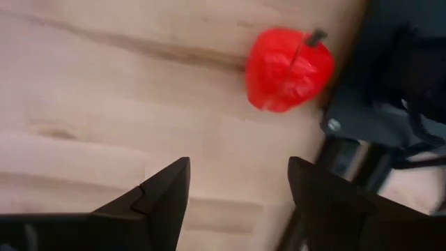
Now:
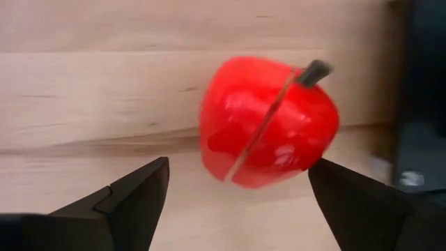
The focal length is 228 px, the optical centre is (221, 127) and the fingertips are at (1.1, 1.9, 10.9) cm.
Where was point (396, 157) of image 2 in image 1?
[328, 107]
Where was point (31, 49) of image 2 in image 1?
out of view
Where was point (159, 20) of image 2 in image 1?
out of view
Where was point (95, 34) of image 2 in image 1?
out of view
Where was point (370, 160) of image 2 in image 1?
[314, 107]
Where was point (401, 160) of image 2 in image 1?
[330, 110]
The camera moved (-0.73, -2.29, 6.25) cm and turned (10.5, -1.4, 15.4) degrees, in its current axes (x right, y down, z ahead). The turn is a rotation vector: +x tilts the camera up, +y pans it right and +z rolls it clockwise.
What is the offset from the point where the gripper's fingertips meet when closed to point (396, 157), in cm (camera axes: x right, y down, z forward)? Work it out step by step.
Match in image 1: (328, 107)
Lens distortion: small
Without the rotation = (328, 107) rotated by (-10.5, 1.4, -15.4) degrees = (330, 120)
Shift in x = 330 - 396 = -66 px
Pixels from centre = 330 - 221 = 109 px
Depth = (focal length * move right - pixels from centre * move ahead) / shift = (228 * (-0.73) - 109 * 6.25) / (-66) = (-166.44 - 681.25) / (-66) = -847.69 / (-66) = 12.8 cm
Right of the camera ~ 10.0 cm
Down from the camera ~ 1.7 cm
Offset = (right, down, depth) - fingertips = (10.0, 1.7, 12.8) - (1.1, 1.9, 10.9) = (8.9, -0.2, 1.9) cm
Would the fingertips close on that exact spot? no
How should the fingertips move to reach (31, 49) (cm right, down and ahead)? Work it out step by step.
Match in image 1: out of view, so can't triangulate
Depth ~ 10.9 cm
Right of the camera = (x - centre x) * depth / focal length = (31 - 221) * 10.9 / 228 = -9.1 cm
Down from the camera = (y - centre y) * depth / focal length = (49 - 127) * 10.9 / 228 = -3.7 cm
Offset = (right, down, depth) - fingertips = (-9.1, -3.7, 10.9) - (1.1, 1.9, 10.9) = (-10.2, -5.6, 0.0) cm
Would the fingertips close on that exact spot? no
